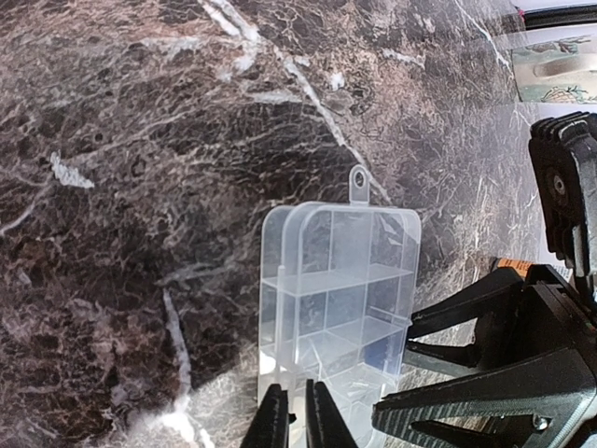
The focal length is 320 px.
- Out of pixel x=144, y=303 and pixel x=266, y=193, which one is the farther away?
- pixel x=266, y=193
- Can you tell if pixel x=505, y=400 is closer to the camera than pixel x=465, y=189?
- yes
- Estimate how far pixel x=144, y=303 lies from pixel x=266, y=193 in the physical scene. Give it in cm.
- approx. 5.1 centimeters
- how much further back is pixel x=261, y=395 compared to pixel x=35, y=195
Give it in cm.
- approx. 4.6 centimeters
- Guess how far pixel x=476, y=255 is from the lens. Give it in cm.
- approx. 23.1 centimeters
